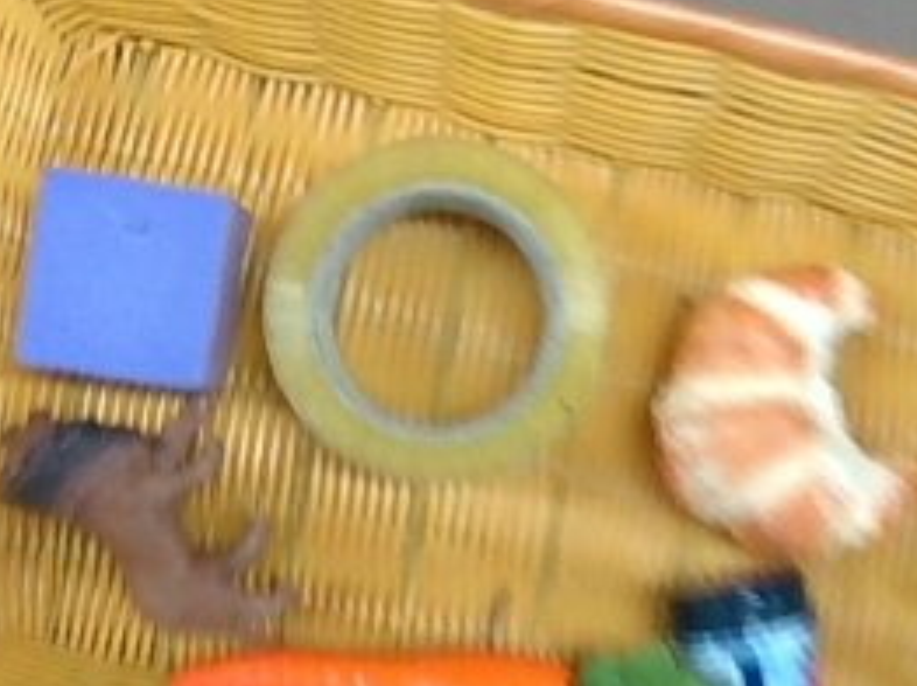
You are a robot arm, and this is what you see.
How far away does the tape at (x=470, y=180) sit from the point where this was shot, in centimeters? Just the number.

43.8

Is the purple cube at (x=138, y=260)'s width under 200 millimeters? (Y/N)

Y

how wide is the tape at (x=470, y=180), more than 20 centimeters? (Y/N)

N

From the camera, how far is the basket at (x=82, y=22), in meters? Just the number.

0.463

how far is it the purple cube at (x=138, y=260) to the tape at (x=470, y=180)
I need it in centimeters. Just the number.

10.9

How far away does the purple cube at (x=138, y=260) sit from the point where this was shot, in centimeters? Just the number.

42.4

